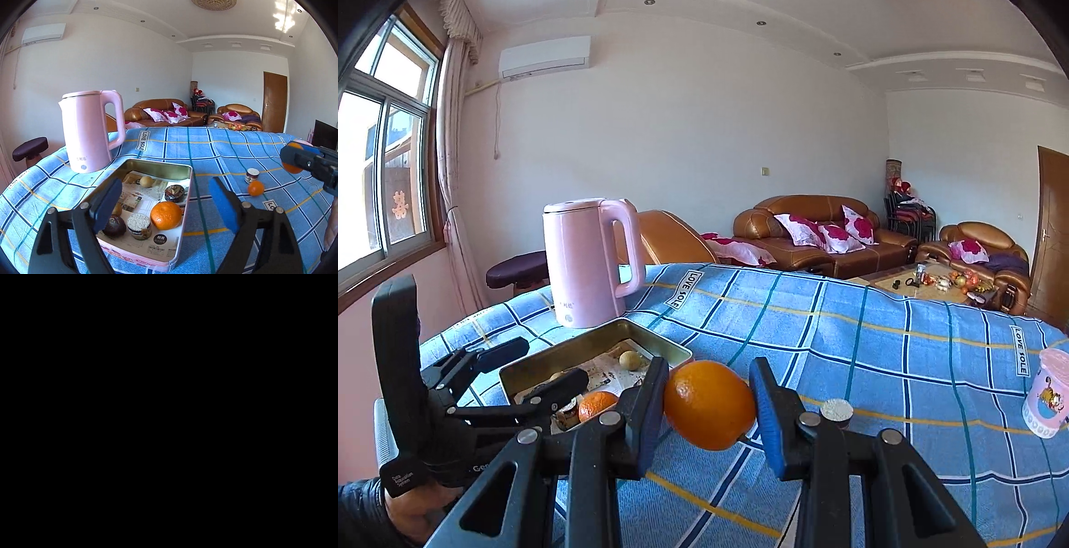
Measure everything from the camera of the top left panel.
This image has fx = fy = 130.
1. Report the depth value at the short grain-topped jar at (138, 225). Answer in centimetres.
Around 14.3 cm.
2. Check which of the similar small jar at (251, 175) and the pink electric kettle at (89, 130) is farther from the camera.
The pink electric kettle, it's more distant.
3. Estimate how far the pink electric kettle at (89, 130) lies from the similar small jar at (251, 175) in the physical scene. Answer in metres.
It's about 0.410 m.
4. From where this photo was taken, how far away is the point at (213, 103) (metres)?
3.907 m or so.
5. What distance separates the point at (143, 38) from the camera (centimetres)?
231.6 cm, roughly.
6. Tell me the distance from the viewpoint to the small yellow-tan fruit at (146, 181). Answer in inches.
Around 9.9 in.
